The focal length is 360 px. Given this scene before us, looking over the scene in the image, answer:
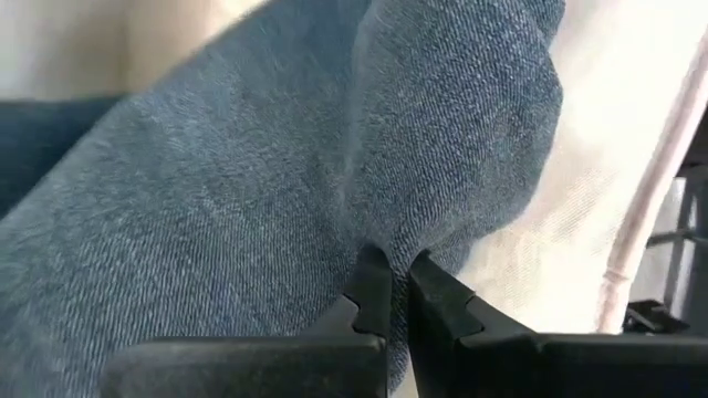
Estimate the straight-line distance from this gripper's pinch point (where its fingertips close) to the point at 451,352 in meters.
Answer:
0.051

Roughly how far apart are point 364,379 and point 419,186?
69 mm

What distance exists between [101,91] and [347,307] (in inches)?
11.25

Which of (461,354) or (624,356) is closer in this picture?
(624,356)

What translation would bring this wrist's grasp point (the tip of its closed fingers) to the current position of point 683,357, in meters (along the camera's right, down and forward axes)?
(0.022, -0.004, -0.075)

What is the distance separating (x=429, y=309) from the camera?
0.069 meters

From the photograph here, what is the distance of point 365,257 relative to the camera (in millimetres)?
96

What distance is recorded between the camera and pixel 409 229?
9.7 cm

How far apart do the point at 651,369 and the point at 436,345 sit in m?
0.035

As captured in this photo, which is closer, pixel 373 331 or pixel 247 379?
pixel 247 379

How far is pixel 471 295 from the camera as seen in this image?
0.238 feet

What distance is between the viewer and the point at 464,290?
75 mm

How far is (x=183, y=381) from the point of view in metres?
0.035

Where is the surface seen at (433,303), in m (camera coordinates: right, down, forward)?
(0.015, 0.019, 0.069)

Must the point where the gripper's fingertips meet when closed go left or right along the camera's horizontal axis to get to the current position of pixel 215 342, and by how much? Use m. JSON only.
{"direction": "left", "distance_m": 0.024}

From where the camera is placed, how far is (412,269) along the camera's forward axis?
0.285 ft

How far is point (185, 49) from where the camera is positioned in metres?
0.266

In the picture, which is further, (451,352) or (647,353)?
(451,352)

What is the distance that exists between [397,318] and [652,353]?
0.193ft

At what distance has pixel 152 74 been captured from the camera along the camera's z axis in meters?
0.265

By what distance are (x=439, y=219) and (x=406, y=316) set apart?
28 mm

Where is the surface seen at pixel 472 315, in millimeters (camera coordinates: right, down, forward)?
(21, 20, 65)

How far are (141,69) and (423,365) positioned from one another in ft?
0.949

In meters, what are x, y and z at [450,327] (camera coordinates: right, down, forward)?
(0.016, 0.021, 0.060)
